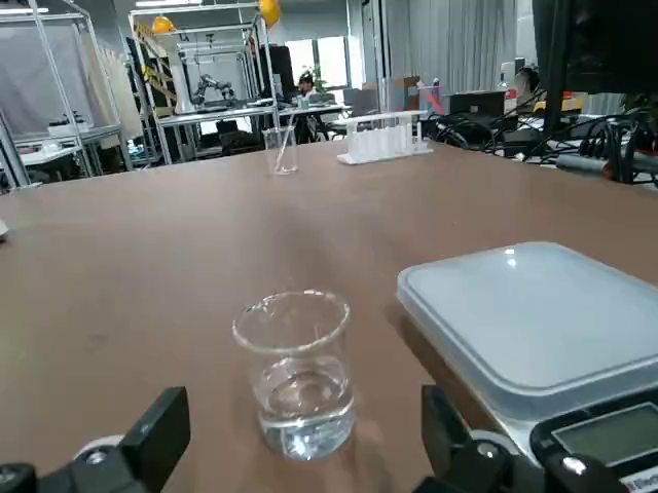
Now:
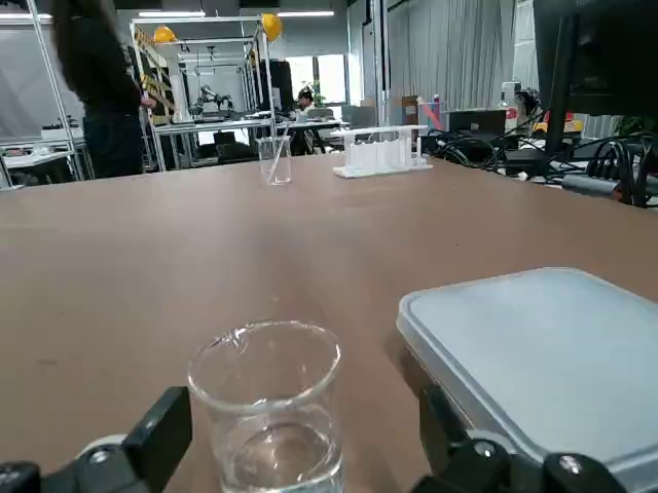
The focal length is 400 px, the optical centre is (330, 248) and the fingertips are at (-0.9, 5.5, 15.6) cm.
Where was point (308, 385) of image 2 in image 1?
[324, 335]
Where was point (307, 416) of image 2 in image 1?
[323, 366]
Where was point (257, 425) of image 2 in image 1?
[284, 374]
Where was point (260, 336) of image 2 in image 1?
[283, 304]
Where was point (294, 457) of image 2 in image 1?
[313, 397]
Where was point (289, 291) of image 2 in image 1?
[301, 269]
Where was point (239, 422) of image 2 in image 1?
[270, 368]
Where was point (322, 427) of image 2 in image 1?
[335, 374]
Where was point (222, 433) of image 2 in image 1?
[258, 376]
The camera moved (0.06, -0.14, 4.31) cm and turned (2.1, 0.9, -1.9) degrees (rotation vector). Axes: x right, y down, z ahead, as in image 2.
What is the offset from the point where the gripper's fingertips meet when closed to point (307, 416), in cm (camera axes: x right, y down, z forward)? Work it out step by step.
Match in image 1: (323, 366)
Lens distortion: small
Corrected for the turn = (323, 366) rotated by (-2.1, -0.9, 1.9) degrees = (312, 382)
Shift in y = 382 − 416 = -34 px
Pixels from centre = 382 − 248 = 134 px
Depth = (focal length × move down − pixels from centre × move ahead) ÷ shift = (400 × (-0.14) − 134 × 4.31) ÷ (-34) = (-56 − 577.54) ÷ (-34) = -633.54 ÷ (-34) = 18.6 cm
Right of the camera = (x − centre x) × depth ÷ focal length = (307 − 330) × 18.6 ÷ 400 = -1.1 cm
Down from the camera = (y − centre y) × depth ÷ focal length = (416 − 248) × 18.6 ÷ 400 = 7.8 cm
Offset = (right, down, depth) − fingertips = (-1.1, 7.8, 18.6) − (-0.9, 5.5, 15.6) = (-0.2, 2.3, 3.0) cm
Would the fingertips close on that exact spot? no
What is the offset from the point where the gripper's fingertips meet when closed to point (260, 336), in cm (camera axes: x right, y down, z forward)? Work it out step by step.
Match in image 1: (283, 304)
Lens distortion: small
Corrected for the turn = (283, 304) rotated by (-2.1, -0.9, 1.9) degrees = (274, 317)
Shift in y = 317 − 336 = -19 px
Pixels from centre = 317 − 248 = 69 px
Depth = (focal length × move down − pixels from centre × move ahead) ÷ shift = (400 × (-0.14) − 69 × 4.31) ÷ (-19) = (-56 − 297.39) ÷ (-19) = -353.39 ÷ (-19) = 18.6 cm
Right of the camera = (x − centre x) × depth ÷ focal length = (260 − 330) × 18.6 ÷ 400 = -3.3 cm
Down from the camera = (y − centre y) × depth ÷ focal length = (336 − 248) × 18.6 ÷ 400 = 4.1 cm
Offset = (right, down, depth) − fingertips = (-3.3, 4.1, 18.6) − (-0.9, 5.5, 15.6) = (-2.4, -1.4, 3.0) cm
Would the fingertips close on that exact spot? no
